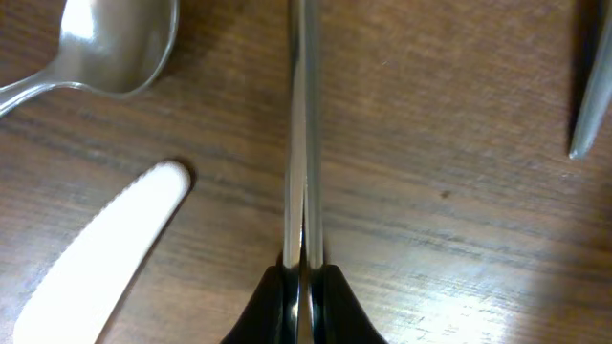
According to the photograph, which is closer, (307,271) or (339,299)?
(339,299)

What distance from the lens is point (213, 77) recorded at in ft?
0.277

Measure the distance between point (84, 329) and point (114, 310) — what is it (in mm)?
10

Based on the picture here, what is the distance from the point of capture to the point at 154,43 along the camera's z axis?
0.263 feet

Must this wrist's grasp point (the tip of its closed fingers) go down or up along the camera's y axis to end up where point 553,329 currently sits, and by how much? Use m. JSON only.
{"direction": "down", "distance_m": 0.021}

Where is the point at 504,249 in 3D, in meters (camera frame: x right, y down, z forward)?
(0.064, 0.025, 0.100)

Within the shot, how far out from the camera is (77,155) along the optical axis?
86 mm

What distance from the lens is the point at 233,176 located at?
90 mm

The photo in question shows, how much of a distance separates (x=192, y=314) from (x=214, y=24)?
87mm

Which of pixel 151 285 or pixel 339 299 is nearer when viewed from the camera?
pixel 339 299

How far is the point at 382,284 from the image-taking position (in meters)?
0.100

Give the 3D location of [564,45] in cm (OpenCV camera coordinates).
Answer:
(7.4, -3.7, 8.8)

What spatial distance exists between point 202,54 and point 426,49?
0.061 metres

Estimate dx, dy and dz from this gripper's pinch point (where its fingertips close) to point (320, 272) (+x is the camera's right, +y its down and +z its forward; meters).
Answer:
(0.005, -0.002, 0.002)

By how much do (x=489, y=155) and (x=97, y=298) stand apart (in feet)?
0.416

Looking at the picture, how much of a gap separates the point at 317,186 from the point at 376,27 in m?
0.047

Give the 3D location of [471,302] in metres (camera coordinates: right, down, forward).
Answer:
(0.055, 0.044, 0.104)

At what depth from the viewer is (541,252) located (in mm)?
101

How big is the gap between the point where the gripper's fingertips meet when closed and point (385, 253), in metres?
0.027

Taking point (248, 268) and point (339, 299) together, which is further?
point (248, 268)

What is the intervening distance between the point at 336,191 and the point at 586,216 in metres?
0.083

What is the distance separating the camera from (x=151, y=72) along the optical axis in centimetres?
8.2

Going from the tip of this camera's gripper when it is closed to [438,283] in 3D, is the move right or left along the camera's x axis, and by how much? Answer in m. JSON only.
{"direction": "right", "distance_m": 0.044}

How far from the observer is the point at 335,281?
0.080 meters

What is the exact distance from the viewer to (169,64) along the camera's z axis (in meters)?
0.083
